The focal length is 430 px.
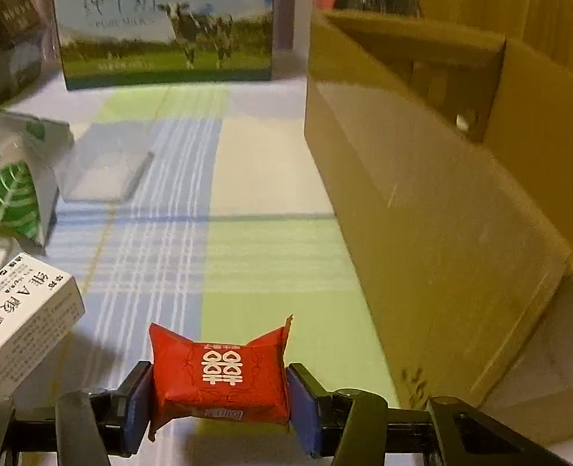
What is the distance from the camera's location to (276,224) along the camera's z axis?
0.320 metres

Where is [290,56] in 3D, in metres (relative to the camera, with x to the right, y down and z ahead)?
(0.012, -0.277, 0.656)

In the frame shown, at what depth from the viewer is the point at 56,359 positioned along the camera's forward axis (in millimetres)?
208

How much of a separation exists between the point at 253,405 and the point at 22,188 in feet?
0.855

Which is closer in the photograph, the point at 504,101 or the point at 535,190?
the point at 535,190

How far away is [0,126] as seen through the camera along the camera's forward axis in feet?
1.117

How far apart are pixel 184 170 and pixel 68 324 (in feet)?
0.698

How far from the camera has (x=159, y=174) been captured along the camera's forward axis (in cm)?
36.3

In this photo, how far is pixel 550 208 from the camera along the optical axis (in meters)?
0.352

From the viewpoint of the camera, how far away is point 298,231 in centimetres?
31.7

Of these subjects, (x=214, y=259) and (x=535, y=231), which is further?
(x=214, y=259)

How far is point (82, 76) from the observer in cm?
50.4

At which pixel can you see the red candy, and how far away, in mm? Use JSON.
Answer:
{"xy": [221, 376], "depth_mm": 129}

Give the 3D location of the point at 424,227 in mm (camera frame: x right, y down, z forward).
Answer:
(58, -3, 179)

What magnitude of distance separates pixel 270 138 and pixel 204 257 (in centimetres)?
18.0

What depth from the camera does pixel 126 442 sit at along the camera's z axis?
0.298 ft

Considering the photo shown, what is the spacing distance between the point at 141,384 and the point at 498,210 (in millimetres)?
118

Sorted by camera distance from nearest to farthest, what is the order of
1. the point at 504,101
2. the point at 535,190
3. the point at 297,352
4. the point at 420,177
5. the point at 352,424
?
the point at 352,424 → the point at 420,177 → the point at 297,352 → the point at 535,190 → the point at 504,101
